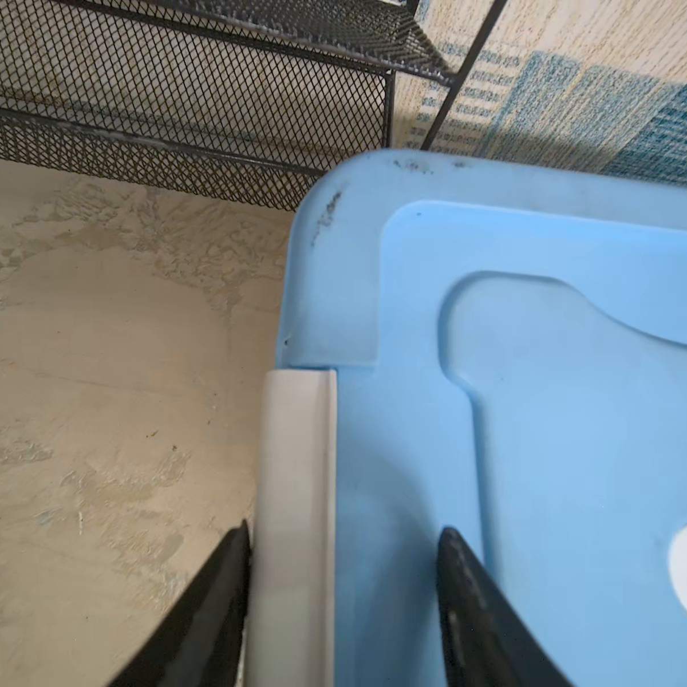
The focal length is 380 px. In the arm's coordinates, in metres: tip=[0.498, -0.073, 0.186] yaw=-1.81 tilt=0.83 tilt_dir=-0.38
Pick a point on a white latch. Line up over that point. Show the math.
White latch: at (295, 464)
Going straight down, the gripper lands at: (339, 553)
Error right in the picture ≈ -0.012 m
Error up in the picture ≈ 0.020 m
Picture right, in the arm's axes = (cos(yaw), sin(yaw)) = (cos(-1.81), sin(-1.81)) = (-0.237, -0.972)
Picture up, in the arm's axes = (-sin(yaw), cos(yaw)) = (0.972, -0.237)
Move = error right × picture right + error up × picture up = -0.012 × (-0.237, -0.972) + 0.020 × (0.972, -0.237) = (0.022, 0.007) m
New position = tip + move = (0.498, -0.073) + (0.022, 0.007) = (0.520, -0.066) m
Length of the move = √(0.022² + 0.007²) = 0.023 m
Already lined up (within 0.02 m)? 0.023 ≥ 0.02, so no
